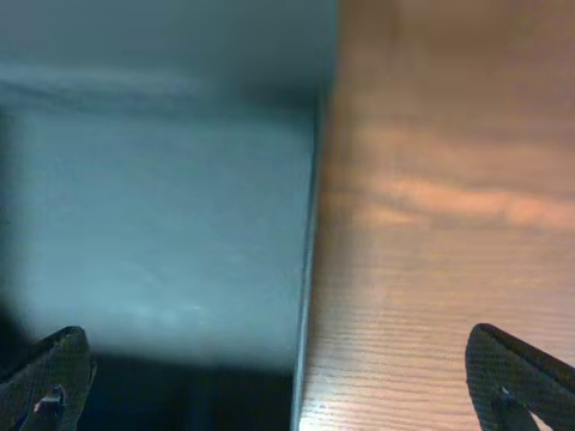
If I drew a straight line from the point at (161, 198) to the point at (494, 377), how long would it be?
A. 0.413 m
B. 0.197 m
B
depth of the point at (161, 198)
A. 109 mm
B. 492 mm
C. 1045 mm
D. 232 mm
D
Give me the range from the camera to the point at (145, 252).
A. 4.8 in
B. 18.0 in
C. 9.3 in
C
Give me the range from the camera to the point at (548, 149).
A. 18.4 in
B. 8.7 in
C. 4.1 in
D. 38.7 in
B
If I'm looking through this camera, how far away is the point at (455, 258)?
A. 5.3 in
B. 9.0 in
B
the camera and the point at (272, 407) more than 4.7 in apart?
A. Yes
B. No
A
